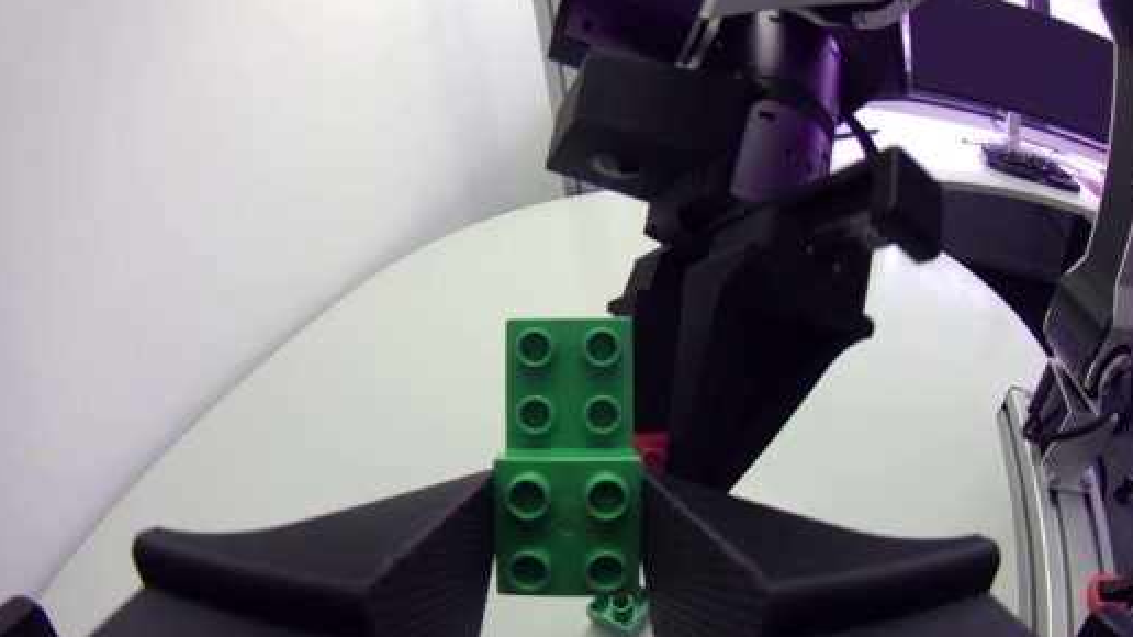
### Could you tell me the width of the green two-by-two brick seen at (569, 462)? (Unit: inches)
1.2 inches.

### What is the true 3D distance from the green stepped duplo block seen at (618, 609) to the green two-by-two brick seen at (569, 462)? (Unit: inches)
8.3 inches.

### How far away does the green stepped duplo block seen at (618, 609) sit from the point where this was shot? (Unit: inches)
10.6 inches.

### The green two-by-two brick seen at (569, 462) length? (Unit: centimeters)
6.4 centimeters.

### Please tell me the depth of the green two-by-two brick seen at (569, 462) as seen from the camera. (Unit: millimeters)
107 millimeters.

